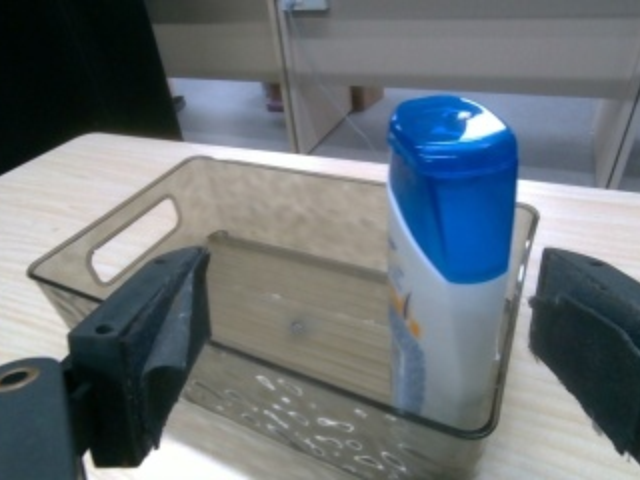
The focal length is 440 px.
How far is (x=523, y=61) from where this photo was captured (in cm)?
133.8

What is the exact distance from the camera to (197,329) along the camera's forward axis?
93mm

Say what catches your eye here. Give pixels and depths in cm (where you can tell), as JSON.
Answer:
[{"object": "bottle", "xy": [447, 249], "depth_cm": 12.2}, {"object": "clear bin", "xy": [155, 215]}]

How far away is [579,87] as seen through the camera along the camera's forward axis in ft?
4.329

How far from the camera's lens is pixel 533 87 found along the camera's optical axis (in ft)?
4.501

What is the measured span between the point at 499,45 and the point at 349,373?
4.550ft

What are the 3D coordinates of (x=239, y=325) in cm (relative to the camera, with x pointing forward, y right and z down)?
(30.7, -5.7, 6.0)

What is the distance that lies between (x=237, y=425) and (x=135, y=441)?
0.190 metres

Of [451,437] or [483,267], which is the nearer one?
[483,267]

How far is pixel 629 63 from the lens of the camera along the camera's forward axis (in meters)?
1.232

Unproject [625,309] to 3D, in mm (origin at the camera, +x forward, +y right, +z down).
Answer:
(72, 52, 12)

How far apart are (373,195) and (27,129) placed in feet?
3.577

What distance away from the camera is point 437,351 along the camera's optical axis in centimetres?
14.6

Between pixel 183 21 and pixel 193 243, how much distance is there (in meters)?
1.665

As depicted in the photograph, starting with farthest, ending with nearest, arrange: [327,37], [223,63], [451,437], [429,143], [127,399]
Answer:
[223,63]
[327,37]
[451,437]
[429,143]
[127,399]

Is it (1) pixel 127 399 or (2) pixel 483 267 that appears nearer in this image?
(1) pixel 127 399

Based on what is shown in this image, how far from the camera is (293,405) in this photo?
0.193 m

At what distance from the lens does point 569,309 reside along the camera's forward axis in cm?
8.5
